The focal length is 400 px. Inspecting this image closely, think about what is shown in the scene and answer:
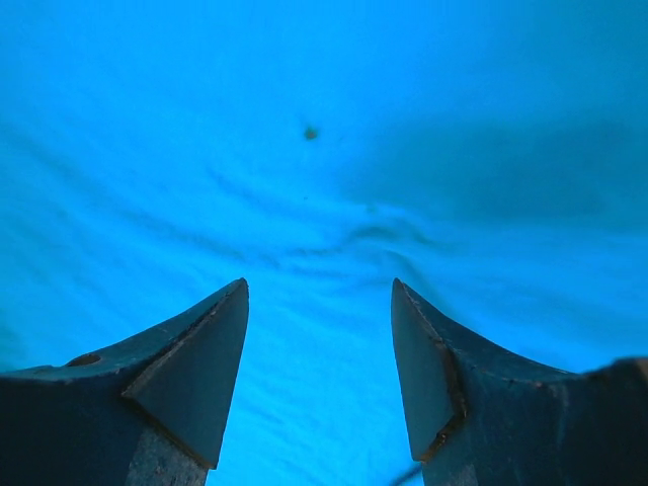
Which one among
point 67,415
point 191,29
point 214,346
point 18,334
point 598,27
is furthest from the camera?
point 18,334

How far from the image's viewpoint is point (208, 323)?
103 millimetres

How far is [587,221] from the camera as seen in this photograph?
0.557ft

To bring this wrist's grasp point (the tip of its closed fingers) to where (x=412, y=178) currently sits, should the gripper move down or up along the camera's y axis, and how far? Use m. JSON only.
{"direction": "up", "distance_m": 0.046}

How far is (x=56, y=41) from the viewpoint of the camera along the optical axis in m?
0.182

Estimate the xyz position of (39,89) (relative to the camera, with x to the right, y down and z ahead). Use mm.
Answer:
(-145, -75, 195)

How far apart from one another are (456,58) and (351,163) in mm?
60

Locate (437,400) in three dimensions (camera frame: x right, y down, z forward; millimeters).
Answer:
(22, 33, 82)

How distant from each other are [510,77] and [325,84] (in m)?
0.073

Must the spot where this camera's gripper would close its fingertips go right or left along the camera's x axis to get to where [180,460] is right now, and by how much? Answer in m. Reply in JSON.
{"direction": "left", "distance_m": 0.027}

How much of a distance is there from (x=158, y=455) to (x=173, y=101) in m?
0.157

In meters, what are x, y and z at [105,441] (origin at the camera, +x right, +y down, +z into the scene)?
(-0.035, 0.031, 0.060)

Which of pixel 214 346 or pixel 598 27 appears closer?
pixel 214 346

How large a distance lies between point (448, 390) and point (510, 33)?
133 millimetres

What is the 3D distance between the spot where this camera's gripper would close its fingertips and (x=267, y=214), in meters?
0.067

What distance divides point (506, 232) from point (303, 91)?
11.0 centimetres

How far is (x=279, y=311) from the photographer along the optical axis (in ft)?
0.754

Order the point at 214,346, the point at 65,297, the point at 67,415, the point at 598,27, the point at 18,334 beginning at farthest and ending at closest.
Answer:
1. the point at 18,334
2. the point at 65,297
3. the point at 598,27
4. the point at 214,346
5. the point at 67,415

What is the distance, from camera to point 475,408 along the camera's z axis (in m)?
0.060

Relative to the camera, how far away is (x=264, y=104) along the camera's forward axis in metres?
0.176

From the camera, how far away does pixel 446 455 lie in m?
0.077

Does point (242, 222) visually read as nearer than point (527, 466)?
No

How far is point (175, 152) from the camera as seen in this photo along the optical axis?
0.643 ft

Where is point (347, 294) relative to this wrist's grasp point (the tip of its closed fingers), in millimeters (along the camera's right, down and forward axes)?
(14, 10, 65)

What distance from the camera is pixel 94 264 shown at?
244mm

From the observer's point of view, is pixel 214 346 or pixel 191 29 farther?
pixel 191 29

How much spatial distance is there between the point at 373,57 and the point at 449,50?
0.029 meters
